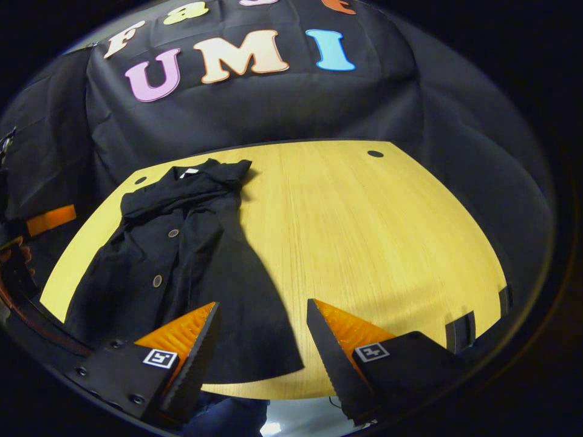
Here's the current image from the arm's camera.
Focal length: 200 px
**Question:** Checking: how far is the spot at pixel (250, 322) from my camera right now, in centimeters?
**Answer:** Approximately 20.2 cm.

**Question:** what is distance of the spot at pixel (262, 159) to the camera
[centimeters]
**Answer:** Approximately 56.8 cm.

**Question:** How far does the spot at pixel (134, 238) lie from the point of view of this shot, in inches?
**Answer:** Approximately 12.4 in.

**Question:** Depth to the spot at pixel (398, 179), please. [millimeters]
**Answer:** Approximately 440 mm.

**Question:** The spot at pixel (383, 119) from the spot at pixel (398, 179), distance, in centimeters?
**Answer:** Approximately 52.6 cm.

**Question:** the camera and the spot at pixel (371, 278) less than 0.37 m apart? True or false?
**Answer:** True.

